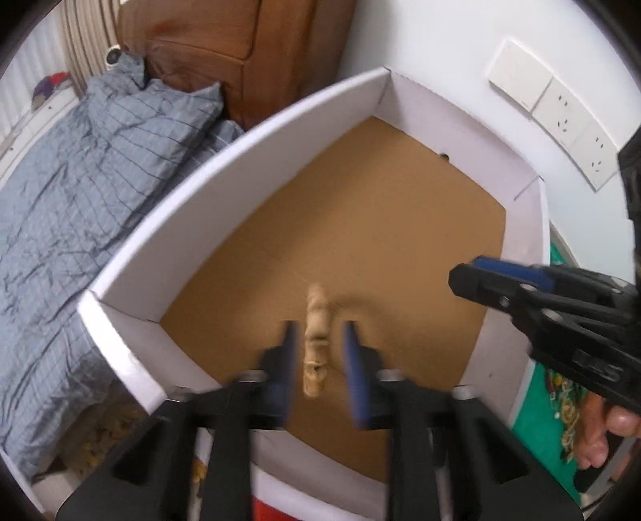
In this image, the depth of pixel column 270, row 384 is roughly 7.6 cm.
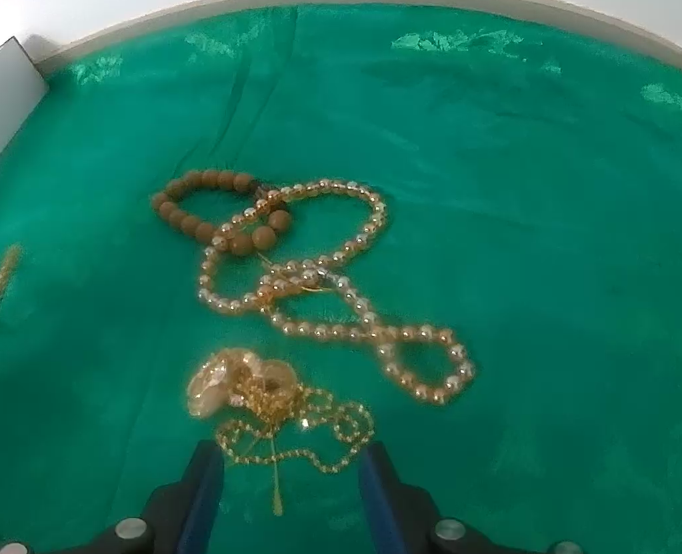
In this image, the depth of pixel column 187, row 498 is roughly 7.8 cm.
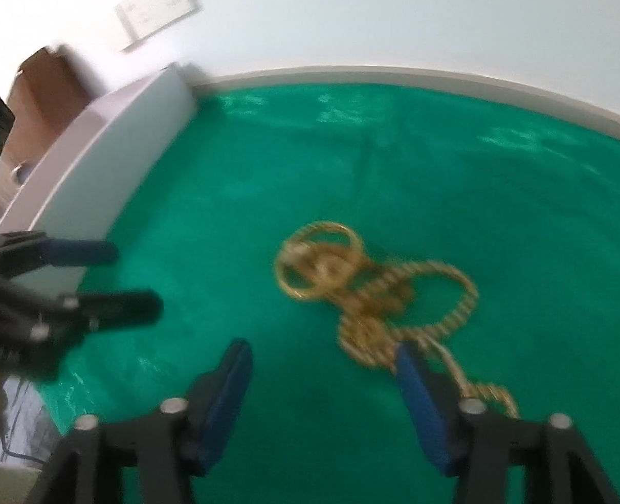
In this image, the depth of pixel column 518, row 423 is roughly 6.3 cm.
